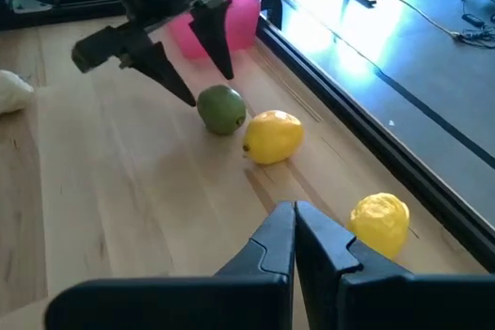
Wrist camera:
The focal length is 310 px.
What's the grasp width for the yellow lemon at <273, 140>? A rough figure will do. ~5 cm
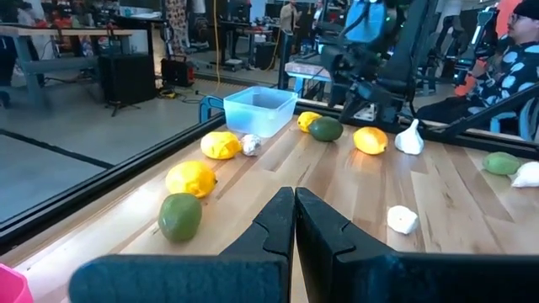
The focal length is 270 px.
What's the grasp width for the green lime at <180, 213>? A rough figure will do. ~4 cm
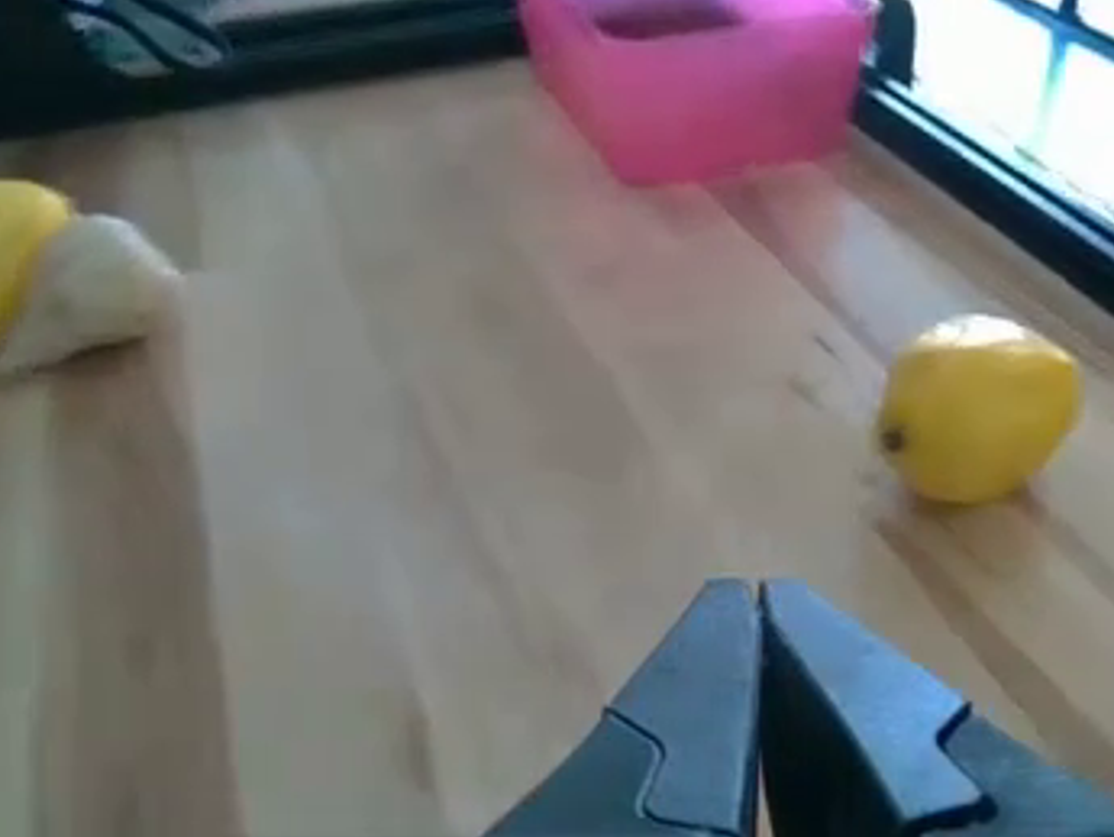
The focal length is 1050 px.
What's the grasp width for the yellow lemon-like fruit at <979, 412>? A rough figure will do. ~5 cm
